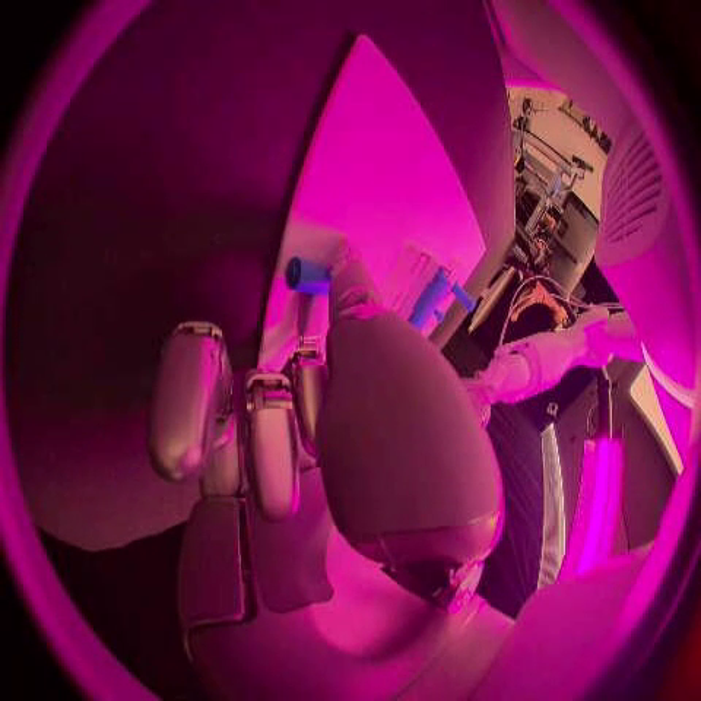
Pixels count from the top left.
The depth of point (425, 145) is 96 millimetres.
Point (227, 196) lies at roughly 64 millimetres from the camera.
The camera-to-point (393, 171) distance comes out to 98 millimetres.
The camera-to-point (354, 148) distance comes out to 77 millimetres.
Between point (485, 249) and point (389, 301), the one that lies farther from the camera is point (485, 249).
